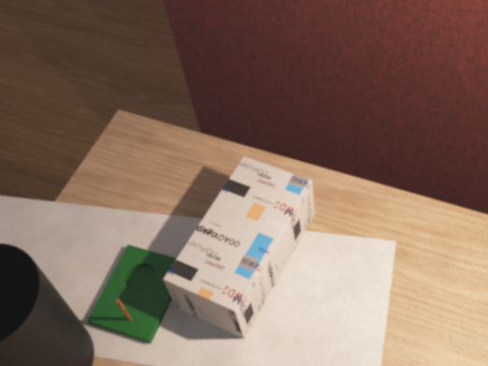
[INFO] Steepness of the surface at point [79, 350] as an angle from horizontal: 89°
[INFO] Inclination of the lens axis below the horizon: 53°
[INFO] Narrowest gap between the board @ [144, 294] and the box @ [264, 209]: 1.2 cm
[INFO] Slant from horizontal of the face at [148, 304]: 0°
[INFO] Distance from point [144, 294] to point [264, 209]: 21.0 cm
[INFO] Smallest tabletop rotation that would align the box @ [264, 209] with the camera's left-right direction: 61°
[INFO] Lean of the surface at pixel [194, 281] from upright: 90°
